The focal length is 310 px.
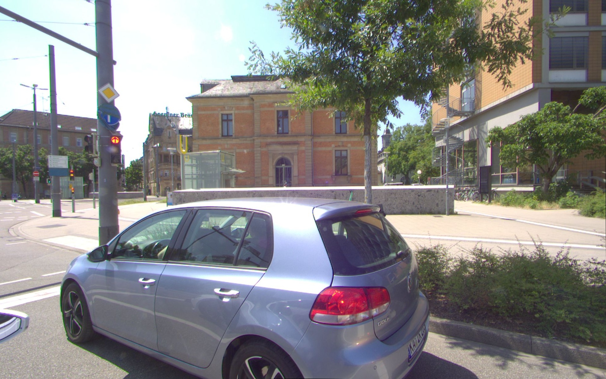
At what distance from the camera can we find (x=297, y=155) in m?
32.5

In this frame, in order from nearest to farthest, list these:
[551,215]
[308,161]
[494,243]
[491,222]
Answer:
1. [494,243]
2. [491,222]
3. [551,215]
4. [308,161]

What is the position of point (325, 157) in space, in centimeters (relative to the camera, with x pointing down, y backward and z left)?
(-389, -3322, -241)

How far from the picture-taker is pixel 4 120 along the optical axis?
223 ft

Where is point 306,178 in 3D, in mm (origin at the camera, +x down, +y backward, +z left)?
(-1729, -32559, -363)

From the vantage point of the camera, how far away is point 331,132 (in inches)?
1304

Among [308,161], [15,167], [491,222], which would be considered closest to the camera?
[491,222]

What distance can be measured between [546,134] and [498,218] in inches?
319

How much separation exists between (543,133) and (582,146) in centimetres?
189

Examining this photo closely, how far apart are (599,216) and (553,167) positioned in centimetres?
788

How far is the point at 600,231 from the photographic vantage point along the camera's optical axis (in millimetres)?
9757

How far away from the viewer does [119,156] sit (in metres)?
9.07

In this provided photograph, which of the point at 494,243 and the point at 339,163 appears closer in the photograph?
the point at 494,243

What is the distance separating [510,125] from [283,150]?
1990 centimetres

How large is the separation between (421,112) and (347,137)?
28441 millimetres

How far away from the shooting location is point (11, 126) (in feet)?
223

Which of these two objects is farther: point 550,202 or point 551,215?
point 550,202

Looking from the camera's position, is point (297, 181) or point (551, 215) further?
point (297, 181)

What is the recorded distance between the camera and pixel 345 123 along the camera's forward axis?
4865mm

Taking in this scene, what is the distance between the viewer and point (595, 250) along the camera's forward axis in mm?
6637

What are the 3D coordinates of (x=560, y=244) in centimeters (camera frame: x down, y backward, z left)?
(112, -731, -607)

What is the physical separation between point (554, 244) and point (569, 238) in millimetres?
1257

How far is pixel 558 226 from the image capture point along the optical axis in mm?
10735
